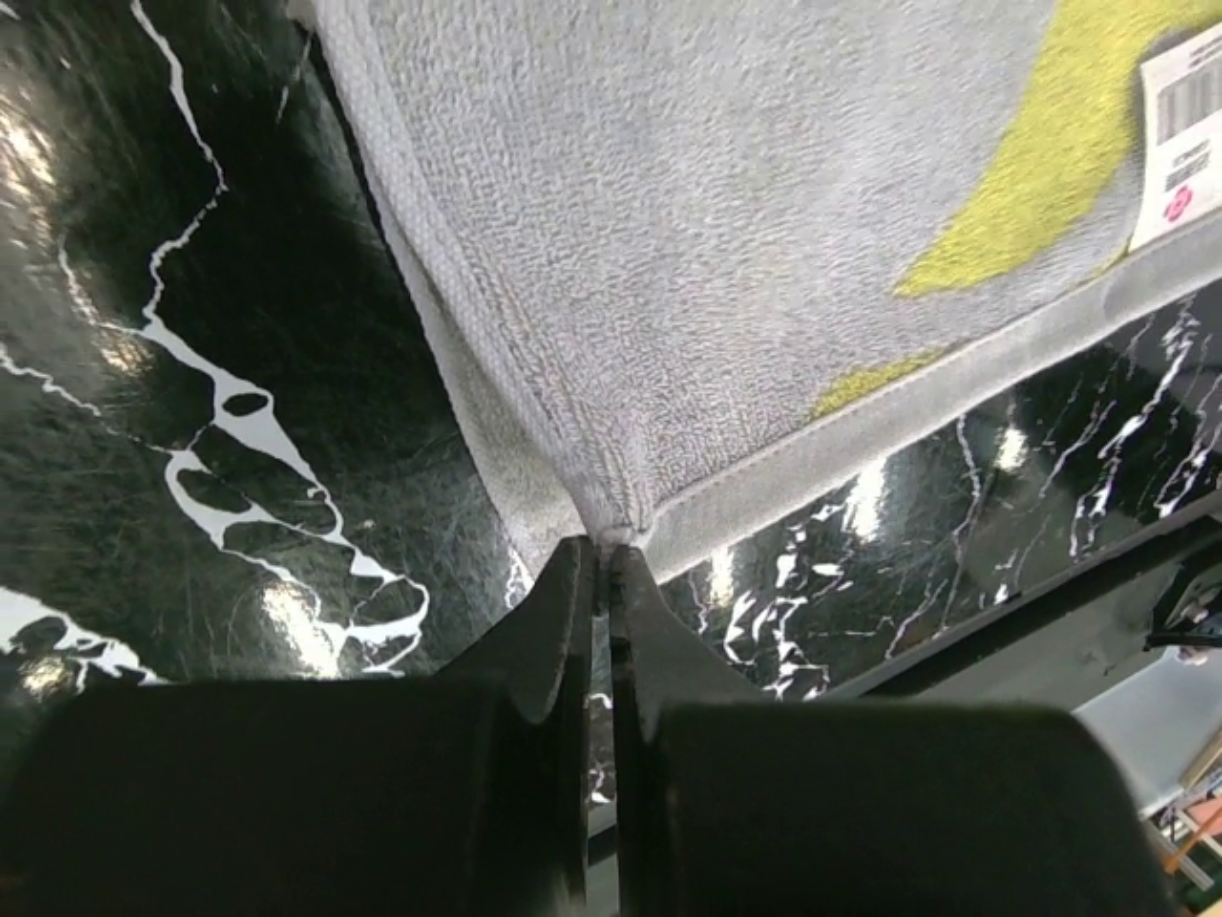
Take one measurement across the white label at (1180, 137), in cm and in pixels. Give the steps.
Real span ~ 5.1 cm
Edge pixels: (1174, 229), (1187, 42)
Span in pixels = sqrt((1187 - 1174)**2 + (229 - 42)**2) = 187 px
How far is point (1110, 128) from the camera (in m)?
0.180
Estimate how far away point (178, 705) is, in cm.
3.4
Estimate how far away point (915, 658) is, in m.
0.320
